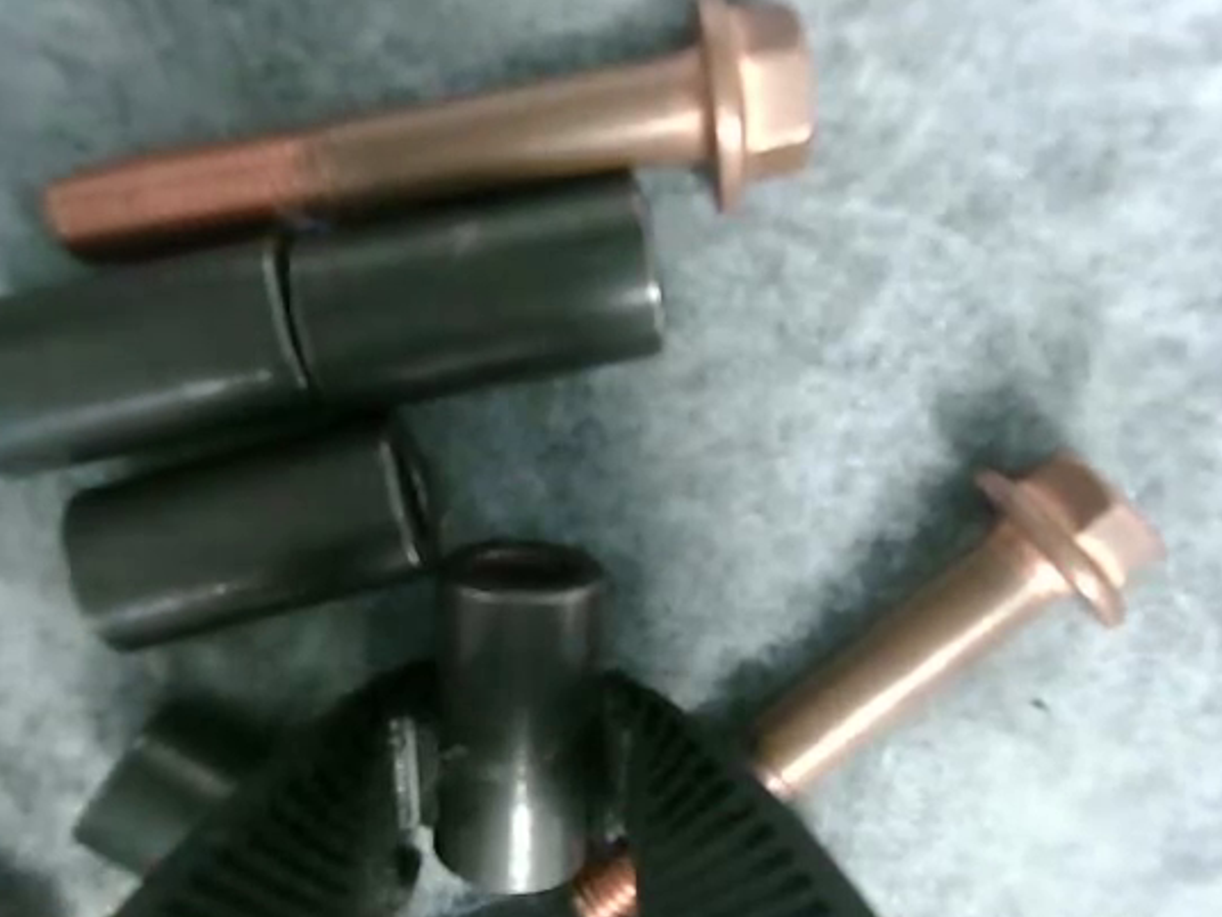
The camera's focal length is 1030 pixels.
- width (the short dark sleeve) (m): 0.017
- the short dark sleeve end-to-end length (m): 0.036
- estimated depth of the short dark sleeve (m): 0.100
